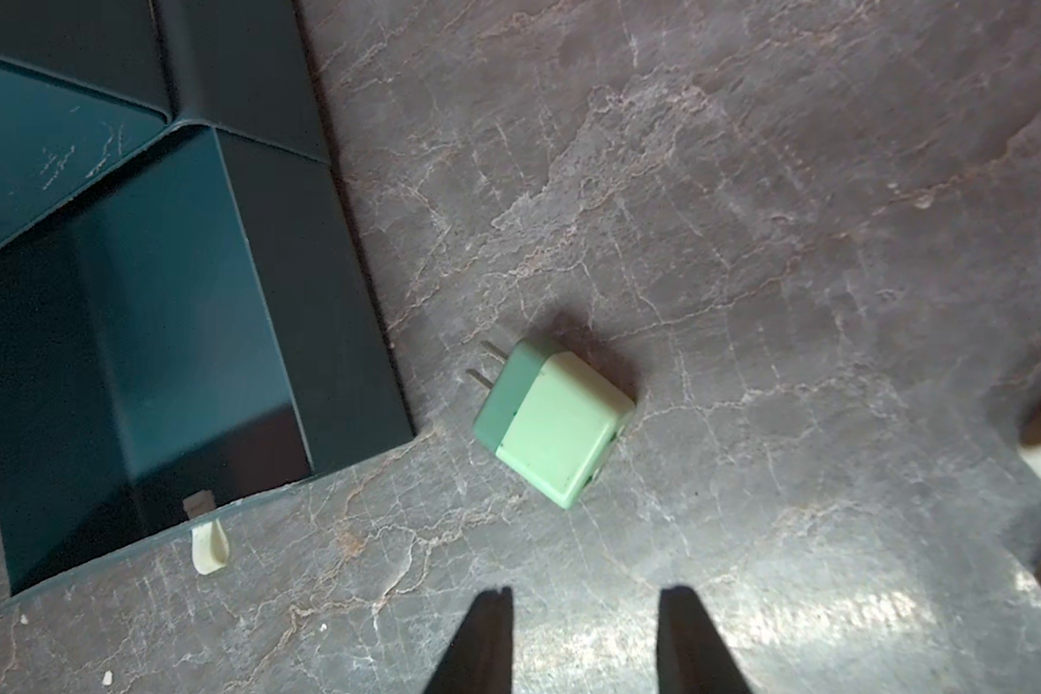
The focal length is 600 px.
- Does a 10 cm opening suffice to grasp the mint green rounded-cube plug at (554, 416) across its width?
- yes
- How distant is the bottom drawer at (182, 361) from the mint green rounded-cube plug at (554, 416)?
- 8.8 in
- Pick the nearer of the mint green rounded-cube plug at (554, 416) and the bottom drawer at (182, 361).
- the mint green rounded-cube plug
